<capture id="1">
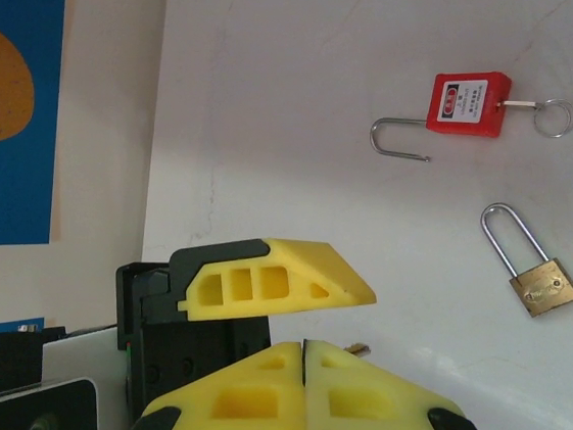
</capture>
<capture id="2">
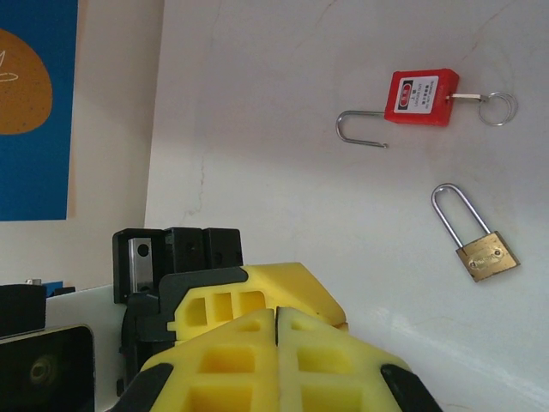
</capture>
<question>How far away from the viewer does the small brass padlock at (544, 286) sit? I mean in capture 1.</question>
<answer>231 mm</answer>
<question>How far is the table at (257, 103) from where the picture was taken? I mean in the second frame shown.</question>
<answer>422 mm</answer>
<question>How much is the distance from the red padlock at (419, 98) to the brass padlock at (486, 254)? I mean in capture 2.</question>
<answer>123 mm</answer>
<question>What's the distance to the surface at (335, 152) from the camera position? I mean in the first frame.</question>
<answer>369 mm</answer>
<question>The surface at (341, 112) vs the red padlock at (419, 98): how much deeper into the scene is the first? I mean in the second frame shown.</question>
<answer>76 mm</answer>
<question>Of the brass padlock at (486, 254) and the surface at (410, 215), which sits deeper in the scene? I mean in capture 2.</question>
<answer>The surface at (410, 215)</answer>
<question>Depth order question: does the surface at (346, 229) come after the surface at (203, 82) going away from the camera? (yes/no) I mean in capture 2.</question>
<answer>No</answer>
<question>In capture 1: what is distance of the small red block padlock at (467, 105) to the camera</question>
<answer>259 mm</answer>
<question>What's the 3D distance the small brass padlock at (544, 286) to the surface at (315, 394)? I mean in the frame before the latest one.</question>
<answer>221 mm</answer>
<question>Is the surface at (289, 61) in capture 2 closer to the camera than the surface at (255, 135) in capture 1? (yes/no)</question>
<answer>Yes</answer>
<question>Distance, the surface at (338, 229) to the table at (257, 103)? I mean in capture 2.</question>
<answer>195 mm</answer>
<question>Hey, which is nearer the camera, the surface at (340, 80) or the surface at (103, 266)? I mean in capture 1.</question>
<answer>The surface at (340, 80)</answer>
